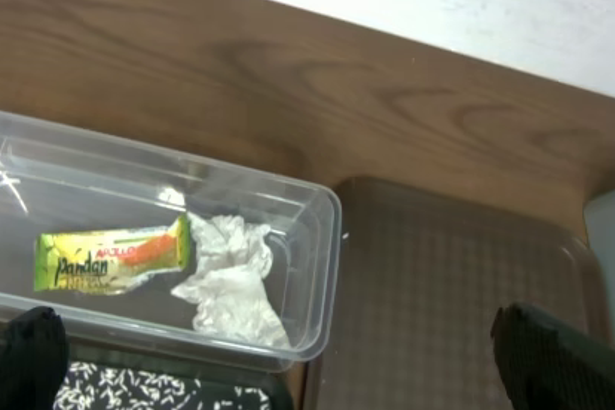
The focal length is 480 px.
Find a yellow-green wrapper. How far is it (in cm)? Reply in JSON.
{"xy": [103, 262], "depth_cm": 41.4}
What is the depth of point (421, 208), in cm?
51.4
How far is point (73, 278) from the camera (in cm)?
40.3
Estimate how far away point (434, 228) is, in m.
0.509
